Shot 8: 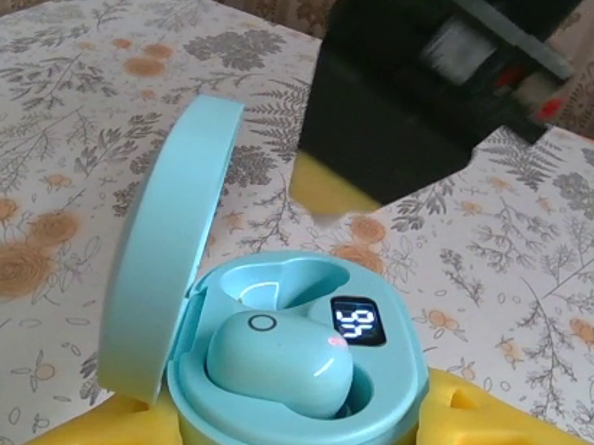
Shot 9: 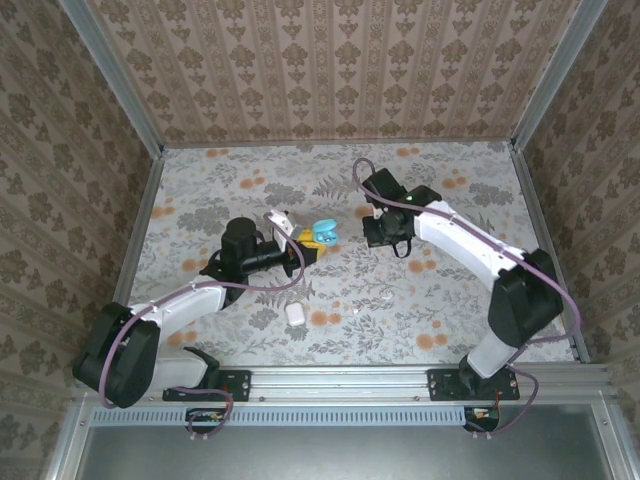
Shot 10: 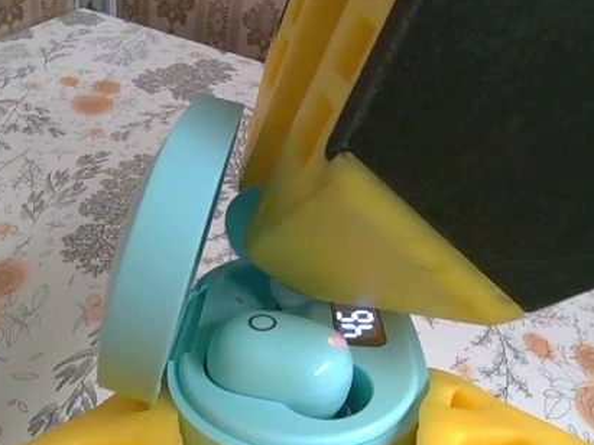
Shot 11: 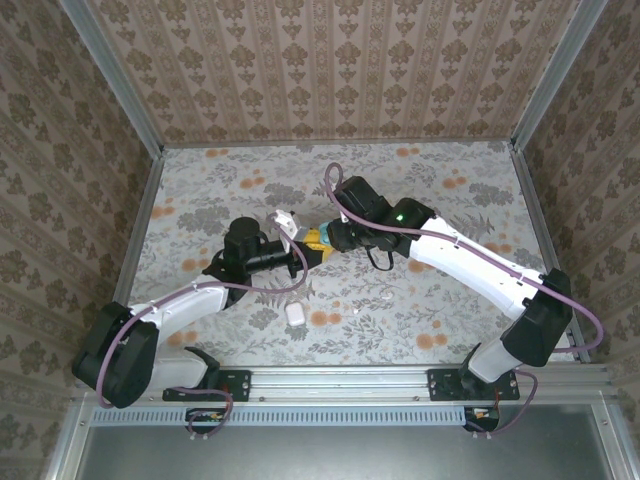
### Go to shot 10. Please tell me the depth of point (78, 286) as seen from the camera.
Relative to the camera, point (78, 286) sits at a depth of 36.4 centimetres.

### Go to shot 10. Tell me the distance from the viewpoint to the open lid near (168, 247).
The open lid near (168, 247) lies at roughly 6.1 centimetres from the camera.

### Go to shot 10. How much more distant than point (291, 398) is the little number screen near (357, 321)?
How much farther the little number screen near (357, 321) is than point (291, 398) from the camera: 2.0 centimetres.

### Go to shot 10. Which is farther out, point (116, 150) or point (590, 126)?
Checking point (116, 150) against point (590, 126), the farther from the camera turns out to be point (116, 150).

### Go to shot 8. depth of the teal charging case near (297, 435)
The camera sees the teal charging case near (297, 435) at a depth of 7.4 centimetres.

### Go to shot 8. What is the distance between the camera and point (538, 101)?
The distance between the lens and point (538, 101) is 15.1 centimetres.

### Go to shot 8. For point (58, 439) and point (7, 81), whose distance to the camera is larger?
Checking point (58, 439) against point (7, 81), the farther from the camera turns out to be point (7, 81).

